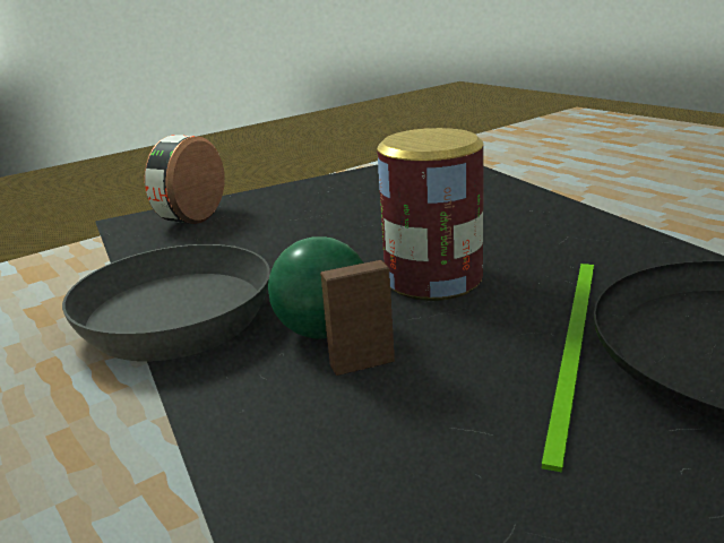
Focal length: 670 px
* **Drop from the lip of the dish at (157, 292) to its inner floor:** 2.1 cm
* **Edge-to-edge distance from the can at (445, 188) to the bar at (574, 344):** 6.7 cm
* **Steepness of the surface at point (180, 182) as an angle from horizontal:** 90°
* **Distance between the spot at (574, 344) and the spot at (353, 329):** 13.7 cm
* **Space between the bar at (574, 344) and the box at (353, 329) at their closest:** 9.7 cm
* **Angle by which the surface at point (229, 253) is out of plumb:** 15°
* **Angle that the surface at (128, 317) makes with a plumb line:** 90°
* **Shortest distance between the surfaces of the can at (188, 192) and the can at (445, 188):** 22.6 cm
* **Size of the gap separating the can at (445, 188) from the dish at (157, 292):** 8.5 cm
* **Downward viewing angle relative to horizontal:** 25°
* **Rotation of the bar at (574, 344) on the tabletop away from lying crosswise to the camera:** 69°
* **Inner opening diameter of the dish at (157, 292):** 13.9 cm
